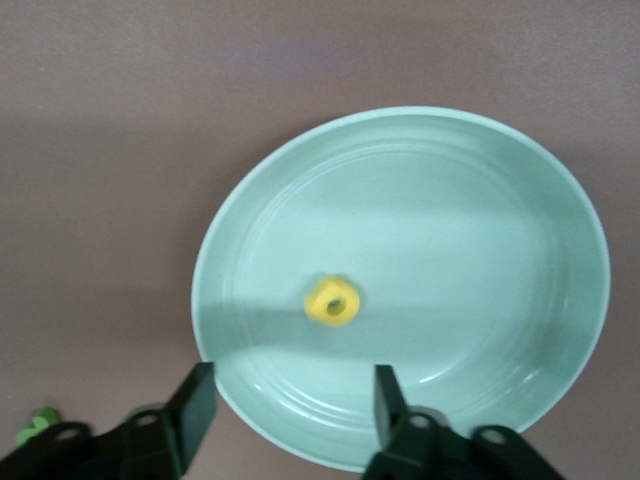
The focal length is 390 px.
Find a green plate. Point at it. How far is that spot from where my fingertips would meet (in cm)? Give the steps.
Where the fingertips would meet: at (296, 382), depth ≈ 16.4 cm
Green plate: at (480, 200), depth ≈ 18.6 cm
Forward = object depth − fingertip depth = 18.6 − 16.4 = 2.2 cm
Right of the fingertips ≈ 8.7 cm
Down from the fingertips ≈ -8.0 cm
Total distance = √(forward² + right² + down²) = √(2.2² + 8.7² + (-8.0)²) = 12.0 cm
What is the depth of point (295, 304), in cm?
20.5
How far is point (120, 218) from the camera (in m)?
0.20
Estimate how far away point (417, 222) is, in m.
0.19
